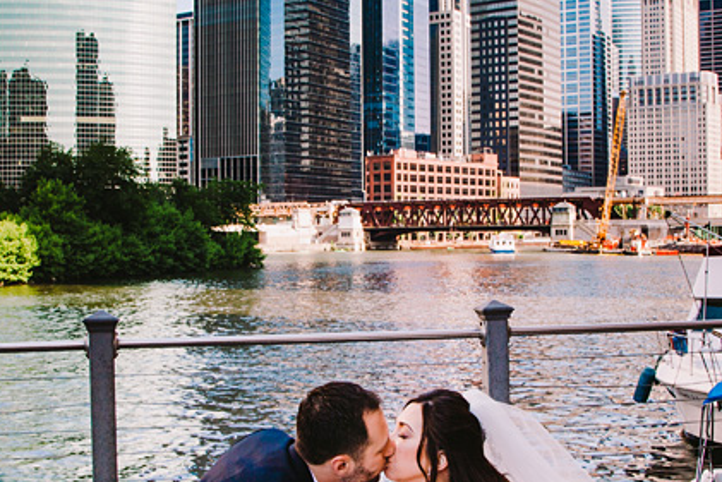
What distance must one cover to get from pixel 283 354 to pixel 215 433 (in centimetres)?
1053

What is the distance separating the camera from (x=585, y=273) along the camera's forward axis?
75298 millimetres

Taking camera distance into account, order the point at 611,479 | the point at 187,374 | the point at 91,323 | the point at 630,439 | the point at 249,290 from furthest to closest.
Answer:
the point at 249,290 > the point at 187,374 > the point at 630,439 > the point at 611,479 > the point at 91,323

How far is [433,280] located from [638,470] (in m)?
53.8

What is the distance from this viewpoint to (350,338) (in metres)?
5.48

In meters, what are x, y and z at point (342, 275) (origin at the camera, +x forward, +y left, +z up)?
(77.19, 1.49, -2.74)

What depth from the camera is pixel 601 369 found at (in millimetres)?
25153

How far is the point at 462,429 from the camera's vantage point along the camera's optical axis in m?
2.83

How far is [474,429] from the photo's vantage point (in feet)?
9.32

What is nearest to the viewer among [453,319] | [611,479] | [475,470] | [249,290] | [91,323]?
[475,470]

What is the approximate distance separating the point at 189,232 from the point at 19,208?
13.5m

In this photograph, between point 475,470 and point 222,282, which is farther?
point 222,282

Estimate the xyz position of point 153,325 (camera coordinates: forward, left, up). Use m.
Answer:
(38.70, 8.25, -3.35)

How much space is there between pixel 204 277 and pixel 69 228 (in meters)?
11.5

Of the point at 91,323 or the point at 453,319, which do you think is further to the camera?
the point at 453,319

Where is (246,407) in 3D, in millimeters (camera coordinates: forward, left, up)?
(21521, 2541, -3684)

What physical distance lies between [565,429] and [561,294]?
118 feet

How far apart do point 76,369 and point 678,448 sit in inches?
647

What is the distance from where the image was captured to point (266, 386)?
943 inches

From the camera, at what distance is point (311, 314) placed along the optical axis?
41.8m

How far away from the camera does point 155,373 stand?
2659 cm

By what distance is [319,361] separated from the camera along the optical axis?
1080 inches

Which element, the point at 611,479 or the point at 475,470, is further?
the point at 611,479
